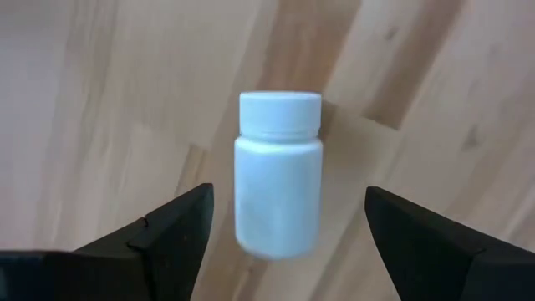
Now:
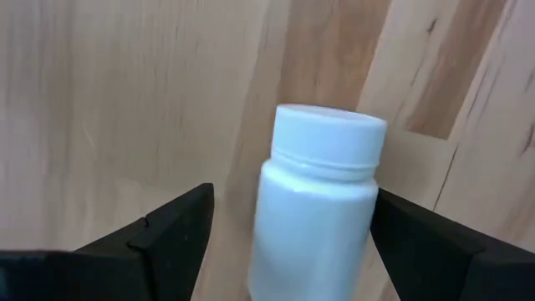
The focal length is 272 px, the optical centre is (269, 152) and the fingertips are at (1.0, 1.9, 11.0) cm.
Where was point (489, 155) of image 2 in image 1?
[434, 147]
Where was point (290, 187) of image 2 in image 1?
[255, 151]
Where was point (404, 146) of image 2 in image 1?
[359, 130]
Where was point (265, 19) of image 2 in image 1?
[258, 14]
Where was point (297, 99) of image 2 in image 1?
[275, 87]
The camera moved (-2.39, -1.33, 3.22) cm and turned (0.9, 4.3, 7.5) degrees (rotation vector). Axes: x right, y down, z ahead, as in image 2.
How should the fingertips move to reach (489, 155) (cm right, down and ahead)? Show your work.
Same point in image 1: (434, 147)
Lens distortion: small
With the camera's turn undone = (434, 147) rotated by (-0.9, -4.3, -7.5) degrees = (406, 132)
Parallax in x = 406 - 489 = -83 px
Pixels from centre = 406 - 269 = 137 px
Depth = (focal length * move right - pixels from centre * move ahead) / parallax = (272 * (-2.39) - 137 * 3.22) / (-83) = (-650.08 - 441.14) / (-83) = -1091.22 / (-83) = 13.1 cm
Right of the camera ~ 10.8 cm
Down from the camera ~ 0.1 cm
Offset = (right, down, depth) - fingertips = (10.8, 0.1, 13.1) - (1.0, 1.9, 11.0) = (9.8, -1.8, 2.1) cm
Between the fingers? no
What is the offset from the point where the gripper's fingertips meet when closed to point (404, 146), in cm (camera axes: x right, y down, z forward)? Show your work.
Same point in image 1: (359, 130)
Lens distortion: small
With the camera's turn undone = (359, 130) rotated by (-0.9, -4.3, -7.5) degrees = (334, 125)
Parallax in x = 334 - 404 = -70 px
Pixels from centre = 334 - 269 = 65 px
Depth = (focal length * move right - pixels from centre * move ahead) / parallax = (272 * (-2.39) - 65 * 3.22) / (-70) = (-650.08 - 209.3) / (-70) = -859.38 / (-70) = 12.3 cm
Right of the camera = (x - centre x) * depth / focal length = (404 - 269) * 12.3 / 272 = 6.1 cm
Down from the camera = (y - centre y) * depth / focal length = (146 - 152) * 12.3 / 272 = -0.3 cm
Offset = (right, down, depth) - fingertips = (6.1, -0.3, 12.3) - (1.0, 1.9, 11.0) = (5.1, -2.2, 1.3) cm
Between the fingers? no
